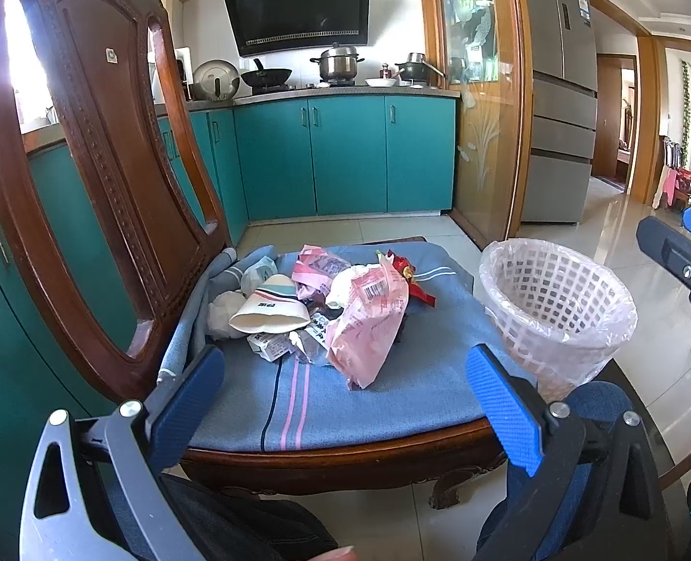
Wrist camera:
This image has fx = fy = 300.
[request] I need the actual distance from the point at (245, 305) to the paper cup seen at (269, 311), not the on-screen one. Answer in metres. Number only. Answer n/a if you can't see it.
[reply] 0.04
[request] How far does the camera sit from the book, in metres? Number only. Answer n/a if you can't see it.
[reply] n/a
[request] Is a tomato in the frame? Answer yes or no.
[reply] no
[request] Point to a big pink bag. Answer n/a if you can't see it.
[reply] (371, 320)
